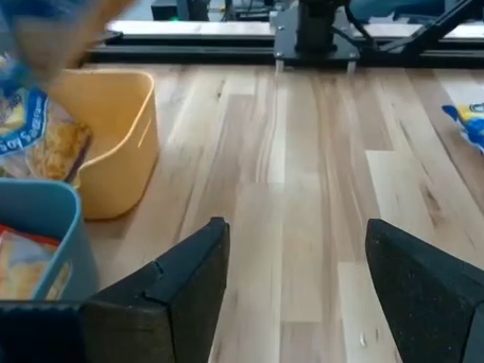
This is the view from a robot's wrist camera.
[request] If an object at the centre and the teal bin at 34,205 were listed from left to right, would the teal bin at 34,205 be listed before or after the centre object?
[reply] Before
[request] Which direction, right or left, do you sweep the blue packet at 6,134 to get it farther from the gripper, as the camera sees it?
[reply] Left
